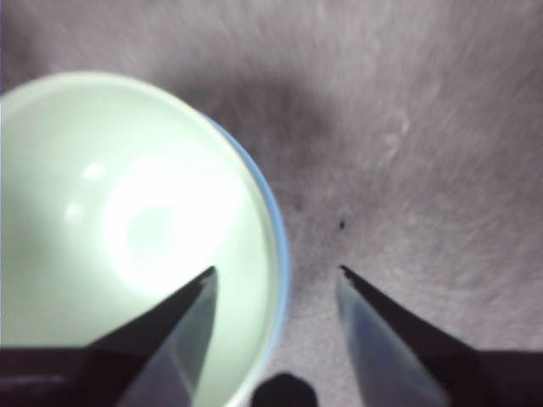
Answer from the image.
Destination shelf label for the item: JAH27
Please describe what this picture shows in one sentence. The picture shows a pale, shiny, round dish with a bluish outer edge resting on a mottled grey surface, with dark gripper fingers visible at the bottom.
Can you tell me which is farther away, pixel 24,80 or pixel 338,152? Pixel 24,80.
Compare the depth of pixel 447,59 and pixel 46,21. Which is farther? Pixel 46,21.
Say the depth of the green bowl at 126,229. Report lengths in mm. 205 mm.
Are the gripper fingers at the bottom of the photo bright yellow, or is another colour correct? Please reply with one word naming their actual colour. Black
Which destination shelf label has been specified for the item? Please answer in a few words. Shelf label JAH27
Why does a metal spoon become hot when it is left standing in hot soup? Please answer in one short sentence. Metal conducts heat well, so heat travels from the soup along the spoon.
